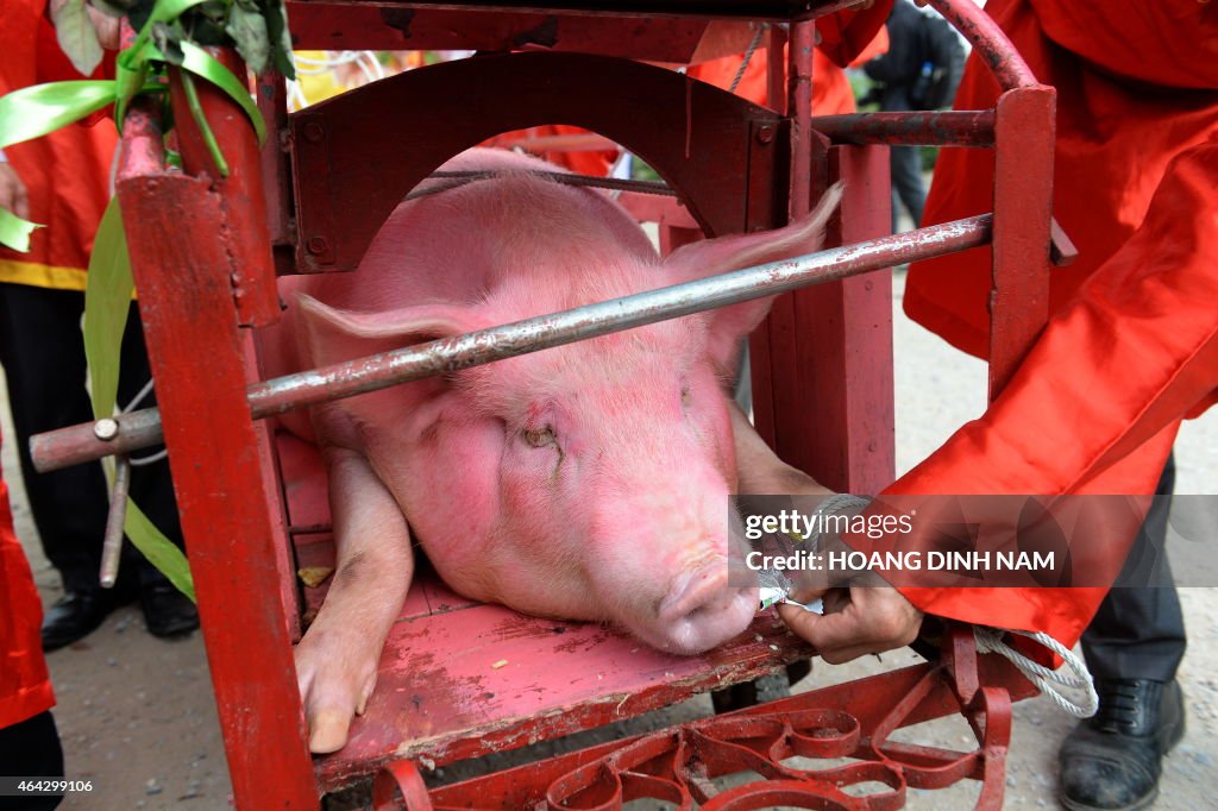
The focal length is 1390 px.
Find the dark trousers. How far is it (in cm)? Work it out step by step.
Position in the image: (1142, 610)
Endpoints: (1127, 676), (1171, 459)
Apparent size = √((1171 - 1127)² + (676 - 459)²) = 221 px
Actual size ≈ 29.2 cm
Depth = focal length × actual size / apparent size = 1390 × 29.2 / 221 = 183.7 cm
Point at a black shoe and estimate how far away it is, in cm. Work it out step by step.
Position in the image: (76, 616)
Endpoints: (43, 640), (112, 593)
Apparent size = √((112 - 43)² + (640 - 593)²) = 83 px
Actual size ≈ 14.4 cm
Depth = focal length × actual size / apparent size = 1390 × 14.4 / 83 = 241.2 cm
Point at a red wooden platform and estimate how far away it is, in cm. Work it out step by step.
Position in the image: (501, 660)
Endpoints: (307, 609), (808, 657)
Apparent size = √((808 - 307)² + (657 - 609)²) = 503 px
Actual size ≈ 48.9 cm
Depth = focal length × actual size / apparent size = 1390 × 48.9 / 503 = 135.1 cm
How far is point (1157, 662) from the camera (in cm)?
183.0
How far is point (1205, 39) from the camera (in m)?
1.446
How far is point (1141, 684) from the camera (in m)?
1.831
